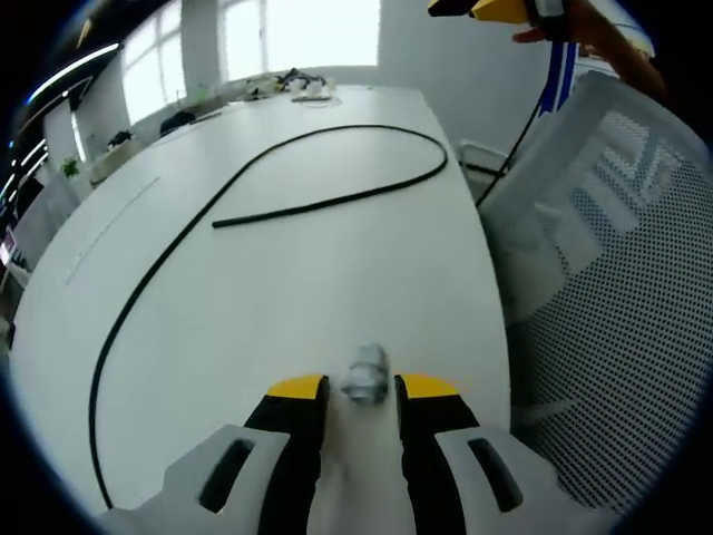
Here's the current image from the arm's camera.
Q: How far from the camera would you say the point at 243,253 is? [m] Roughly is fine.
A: 0.19 m
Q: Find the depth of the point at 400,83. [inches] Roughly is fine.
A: 59 in
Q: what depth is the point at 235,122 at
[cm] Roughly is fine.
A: 58 cm
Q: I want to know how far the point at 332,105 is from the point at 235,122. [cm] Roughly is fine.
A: 33 cm
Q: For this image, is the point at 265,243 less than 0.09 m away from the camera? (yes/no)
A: No
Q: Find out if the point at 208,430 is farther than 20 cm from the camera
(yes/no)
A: No
